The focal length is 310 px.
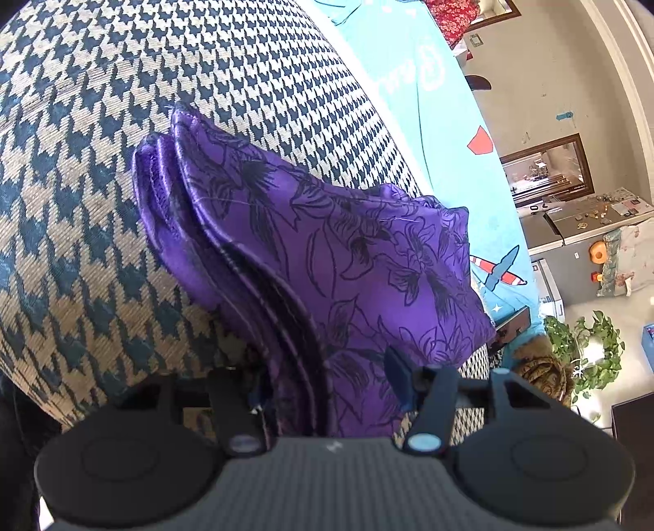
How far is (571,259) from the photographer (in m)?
1.708

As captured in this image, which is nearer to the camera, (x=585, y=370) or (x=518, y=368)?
(x=518, y=368)

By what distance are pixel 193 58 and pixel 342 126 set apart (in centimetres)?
20.0

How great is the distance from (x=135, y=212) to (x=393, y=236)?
0.234 meters

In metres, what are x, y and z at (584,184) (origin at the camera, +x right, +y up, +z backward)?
(3.540, 1.378, -3.046)

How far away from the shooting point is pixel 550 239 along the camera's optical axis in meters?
1.775

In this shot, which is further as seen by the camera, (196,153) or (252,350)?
(252,350)

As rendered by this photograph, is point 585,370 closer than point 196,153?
No

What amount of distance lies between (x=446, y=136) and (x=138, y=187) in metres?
0.527

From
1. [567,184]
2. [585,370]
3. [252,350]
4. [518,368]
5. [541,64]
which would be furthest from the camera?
[567,184]

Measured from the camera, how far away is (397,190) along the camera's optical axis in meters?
0.322

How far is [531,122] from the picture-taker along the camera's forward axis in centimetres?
289.7

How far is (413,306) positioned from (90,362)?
10.08 inches

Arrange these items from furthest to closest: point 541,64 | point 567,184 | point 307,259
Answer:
point 567,184 > point 541,64 > point 307,259

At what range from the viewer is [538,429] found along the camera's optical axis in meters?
0.056

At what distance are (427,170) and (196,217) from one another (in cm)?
50.1

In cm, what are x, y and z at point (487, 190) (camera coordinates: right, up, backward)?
(31.2, 18.7, -54.6)

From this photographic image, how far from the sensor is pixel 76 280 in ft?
0.310

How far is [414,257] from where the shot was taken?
317 mm

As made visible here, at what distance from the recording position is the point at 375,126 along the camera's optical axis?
1.353 feet

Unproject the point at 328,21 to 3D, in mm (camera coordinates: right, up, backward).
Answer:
(-9, 430, -364)

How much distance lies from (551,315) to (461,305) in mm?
1496

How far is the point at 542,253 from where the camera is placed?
179.3cm
